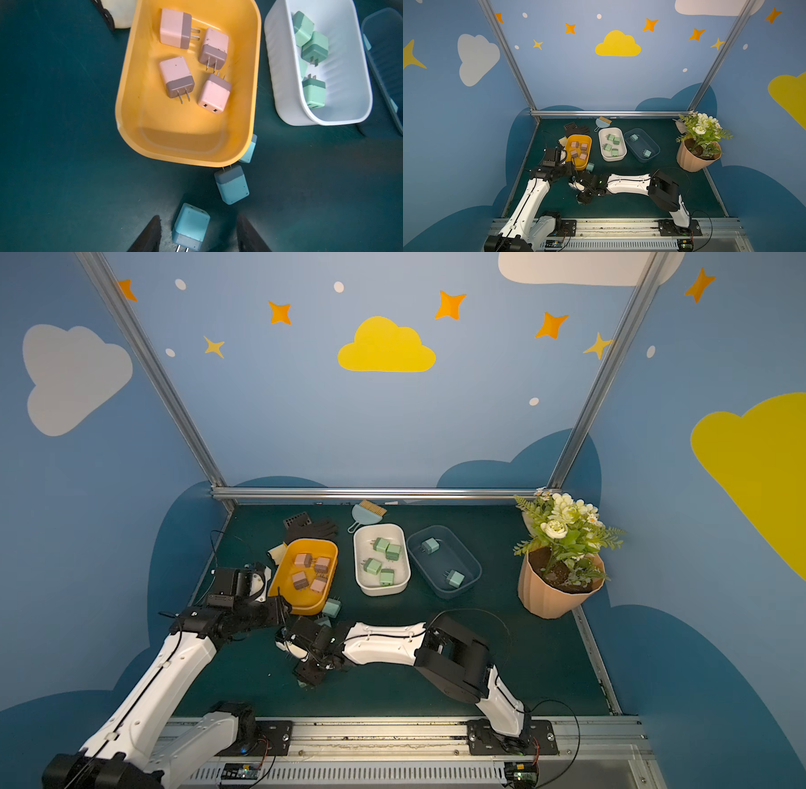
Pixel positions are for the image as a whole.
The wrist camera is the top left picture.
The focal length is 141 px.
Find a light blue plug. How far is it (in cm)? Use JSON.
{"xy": [190, 225], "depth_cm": 19.1}
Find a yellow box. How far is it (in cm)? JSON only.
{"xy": [122, 98], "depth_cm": 14.2}
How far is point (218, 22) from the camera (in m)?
0.246
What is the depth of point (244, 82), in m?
0.205
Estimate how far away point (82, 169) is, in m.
0.186
